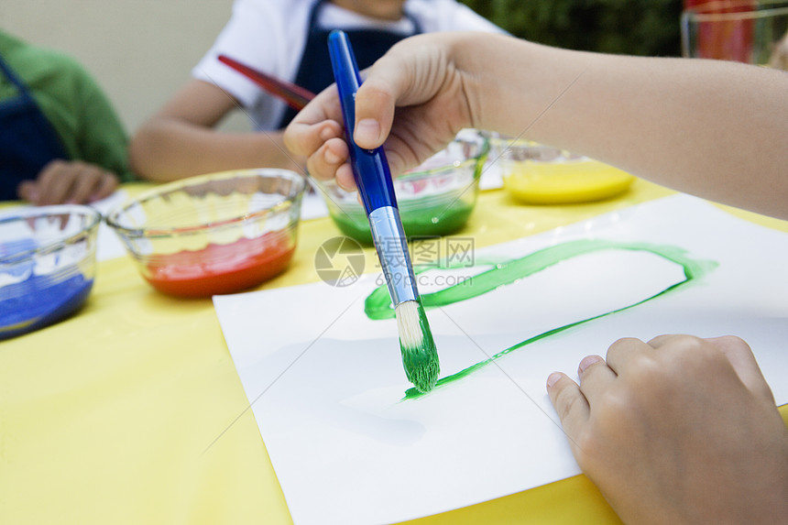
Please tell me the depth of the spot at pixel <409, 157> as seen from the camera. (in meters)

0.48

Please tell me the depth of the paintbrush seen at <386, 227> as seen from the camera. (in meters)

0.37

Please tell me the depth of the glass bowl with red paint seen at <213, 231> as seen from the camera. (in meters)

0.45

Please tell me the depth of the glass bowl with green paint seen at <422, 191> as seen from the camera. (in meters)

0.48

